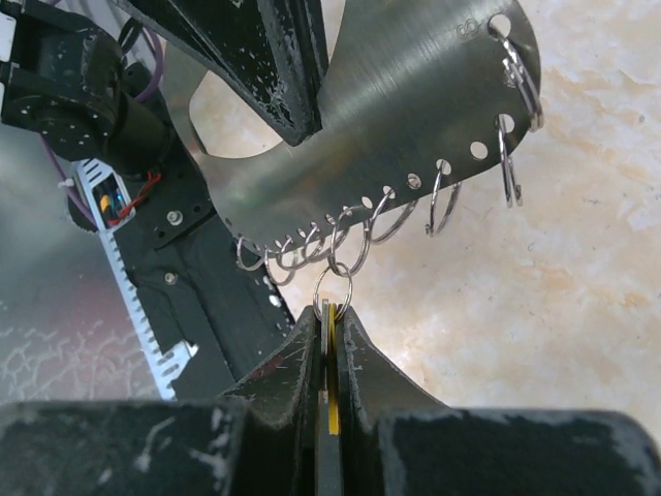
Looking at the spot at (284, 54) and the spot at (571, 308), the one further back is the spot at (571, 308).
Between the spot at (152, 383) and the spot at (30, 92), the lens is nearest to the spot at (30, 92).
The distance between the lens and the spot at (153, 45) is 46 centimeters.
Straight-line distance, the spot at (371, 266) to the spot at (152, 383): 21 centimeters.
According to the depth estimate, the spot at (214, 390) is 36 centimeters from the camera.
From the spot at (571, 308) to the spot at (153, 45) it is 45 centimeters.
